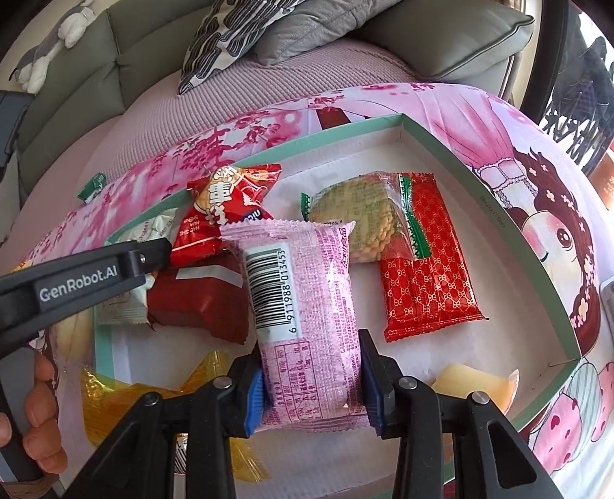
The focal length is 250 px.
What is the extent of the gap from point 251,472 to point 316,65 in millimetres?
468

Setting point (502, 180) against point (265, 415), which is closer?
point (265, 415)

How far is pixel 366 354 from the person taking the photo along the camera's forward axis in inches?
3.59

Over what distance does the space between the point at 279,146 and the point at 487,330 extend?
0.192 metres

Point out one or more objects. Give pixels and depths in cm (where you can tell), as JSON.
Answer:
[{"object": "biscuit packet", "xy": [359, 219]}, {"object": "barcode", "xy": [274, 293], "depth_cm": 9.4}, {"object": "red patterned packet", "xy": [428, 280], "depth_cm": 12.5}]

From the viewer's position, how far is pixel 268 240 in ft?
0.330

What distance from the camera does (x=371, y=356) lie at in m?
0.089

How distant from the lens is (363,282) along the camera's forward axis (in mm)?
145

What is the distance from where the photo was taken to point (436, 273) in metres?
0.127

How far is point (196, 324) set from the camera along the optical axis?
0.132m

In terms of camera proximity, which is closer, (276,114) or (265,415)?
(265,415)

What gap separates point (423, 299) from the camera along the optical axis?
12.1 centimetres

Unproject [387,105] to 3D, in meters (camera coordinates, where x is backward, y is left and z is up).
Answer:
(-0.236, -0.088, 0.163)

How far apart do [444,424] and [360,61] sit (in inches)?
17.76

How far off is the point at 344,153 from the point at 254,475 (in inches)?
9.22

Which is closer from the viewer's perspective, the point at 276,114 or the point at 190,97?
the point at 276,114

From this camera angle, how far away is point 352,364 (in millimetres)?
88

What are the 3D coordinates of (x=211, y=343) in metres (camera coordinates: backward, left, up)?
(-0.141, 0.060, -0.058)
